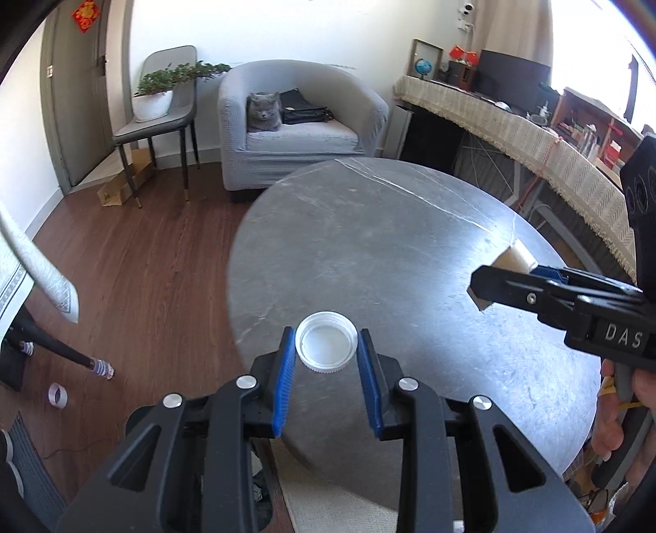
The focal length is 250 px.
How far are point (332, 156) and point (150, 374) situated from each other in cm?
105.2

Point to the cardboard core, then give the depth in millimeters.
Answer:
(515, 260), 110 millimeters

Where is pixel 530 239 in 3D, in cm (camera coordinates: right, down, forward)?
(33.0, -5.2, 30.5)

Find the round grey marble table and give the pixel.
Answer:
[390, 254]

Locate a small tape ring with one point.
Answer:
(58, 396)

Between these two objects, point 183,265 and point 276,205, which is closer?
point 276,205

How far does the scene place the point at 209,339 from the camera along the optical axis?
667mm

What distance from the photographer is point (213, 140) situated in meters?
1.316

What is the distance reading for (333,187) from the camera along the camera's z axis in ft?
0.963

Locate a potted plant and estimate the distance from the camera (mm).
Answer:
(158, 92), 730 mm

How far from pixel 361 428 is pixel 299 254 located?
14.0cm

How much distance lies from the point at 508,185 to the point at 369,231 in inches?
56.63

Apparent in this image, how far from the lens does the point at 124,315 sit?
25.63 inches

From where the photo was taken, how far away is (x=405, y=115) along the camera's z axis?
126.4 centimetres

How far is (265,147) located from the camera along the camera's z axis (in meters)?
0.885

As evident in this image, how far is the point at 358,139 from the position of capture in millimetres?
991

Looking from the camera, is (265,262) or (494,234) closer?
(265,262)

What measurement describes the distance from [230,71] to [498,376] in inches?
53.76

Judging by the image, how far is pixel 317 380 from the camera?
13.9cm

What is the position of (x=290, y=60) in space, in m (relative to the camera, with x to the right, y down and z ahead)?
(-0.201, -1.197, 1.044)

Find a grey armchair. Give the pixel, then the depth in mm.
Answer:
(295, 127), 935 mm

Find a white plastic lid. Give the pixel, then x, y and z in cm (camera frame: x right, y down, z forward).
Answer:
[327, 347], at (0.1, 3.6, 11.7)

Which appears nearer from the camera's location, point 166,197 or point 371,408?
point 371,408
